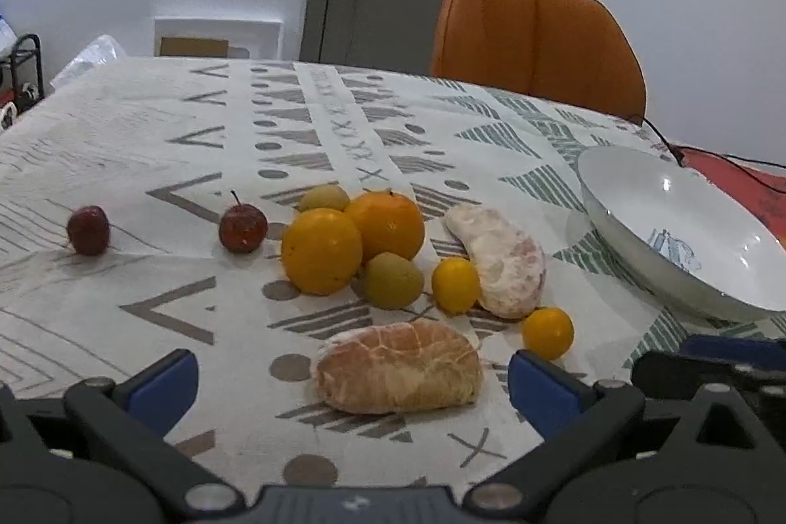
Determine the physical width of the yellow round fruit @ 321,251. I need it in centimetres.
Just about 3.6cm.
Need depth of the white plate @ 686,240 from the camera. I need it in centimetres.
Approximately 33.1cm.
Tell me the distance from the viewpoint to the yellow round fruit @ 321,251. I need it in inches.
About 8.4in from the camera.
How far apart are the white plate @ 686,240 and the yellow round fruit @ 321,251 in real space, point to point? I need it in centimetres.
I get 30.6cm.
